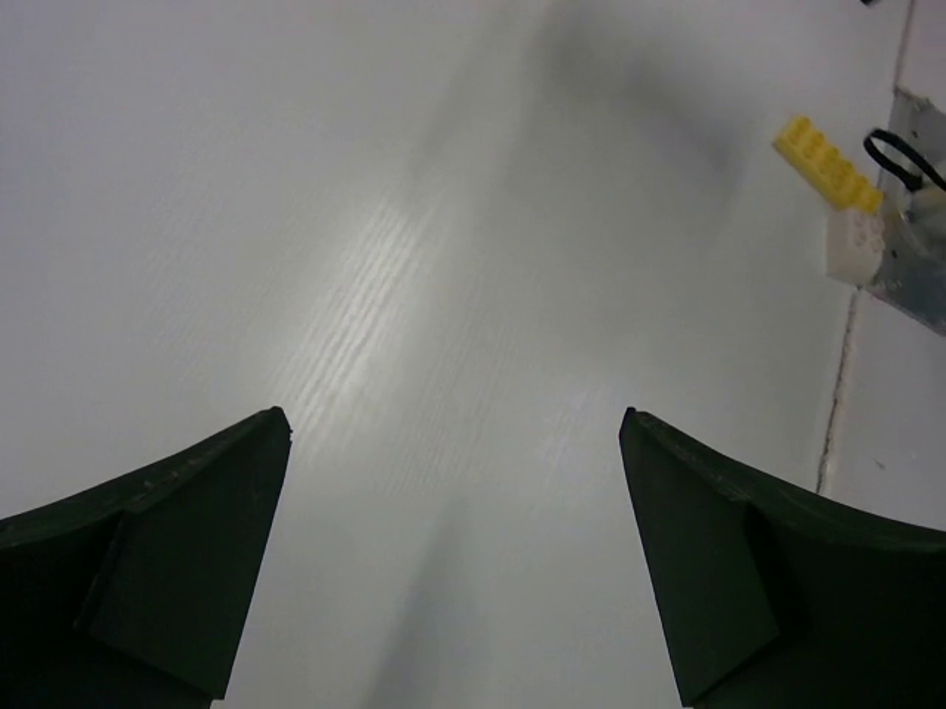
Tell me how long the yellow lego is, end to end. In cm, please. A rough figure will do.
9 centimeters.
